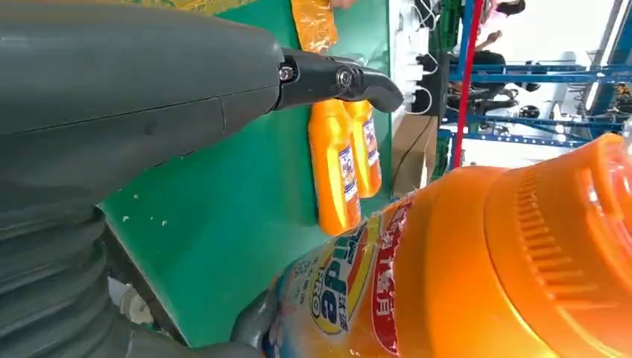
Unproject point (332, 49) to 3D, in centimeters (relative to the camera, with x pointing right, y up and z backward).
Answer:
(1.9, 22.8, -55.4)

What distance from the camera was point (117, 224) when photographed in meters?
0.251

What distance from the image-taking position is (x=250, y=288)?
41.8 centimetres

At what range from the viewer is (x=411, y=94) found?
94.9cm

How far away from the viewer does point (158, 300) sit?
0.294m

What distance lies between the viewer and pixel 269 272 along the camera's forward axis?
1.500 feet

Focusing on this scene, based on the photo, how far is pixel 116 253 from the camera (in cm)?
25.8

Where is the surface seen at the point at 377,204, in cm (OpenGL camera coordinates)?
(16.7, -7.0, -94.7)

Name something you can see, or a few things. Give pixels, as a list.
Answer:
- bottle [462,275]

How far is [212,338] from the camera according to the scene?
14.35 inches

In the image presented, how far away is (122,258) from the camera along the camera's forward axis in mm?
262
